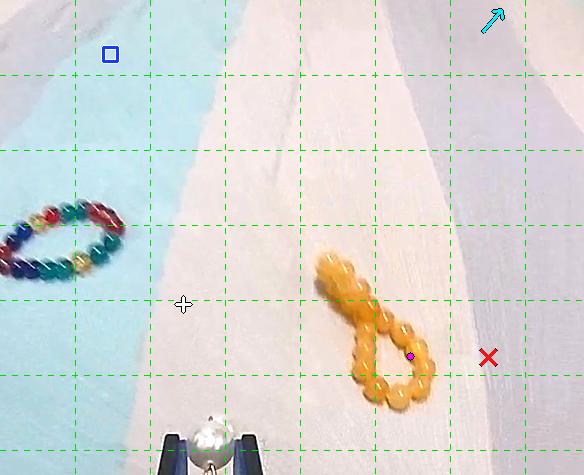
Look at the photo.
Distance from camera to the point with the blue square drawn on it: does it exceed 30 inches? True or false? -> false
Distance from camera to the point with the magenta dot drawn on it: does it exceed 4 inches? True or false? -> true
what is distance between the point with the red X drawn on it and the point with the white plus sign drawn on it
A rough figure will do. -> 6 inches
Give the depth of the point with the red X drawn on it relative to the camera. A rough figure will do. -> 9 inches
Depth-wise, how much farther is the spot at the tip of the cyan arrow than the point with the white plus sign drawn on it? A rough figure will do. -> 13 inches
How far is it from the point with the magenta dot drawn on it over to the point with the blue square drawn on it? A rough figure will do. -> 15 inches
